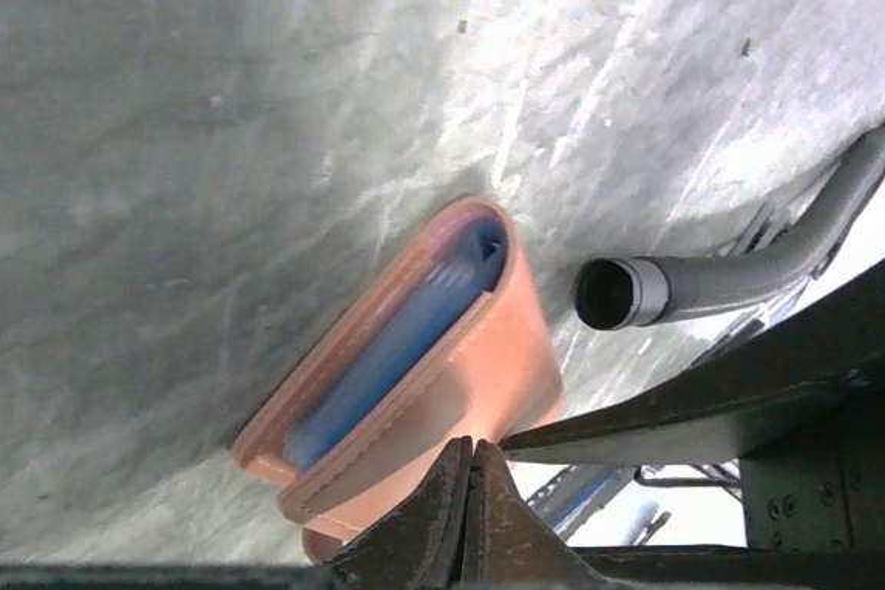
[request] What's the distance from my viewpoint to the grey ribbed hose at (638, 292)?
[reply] About 21.3 centimeters
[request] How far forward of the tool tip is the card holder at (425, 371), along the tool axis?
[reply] About 0.8 centimeters
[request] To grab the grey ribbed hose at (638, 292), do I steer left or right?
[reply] Right
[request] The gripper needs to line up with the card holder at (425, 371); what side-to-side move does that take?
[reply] 1.0 centimeters to the left
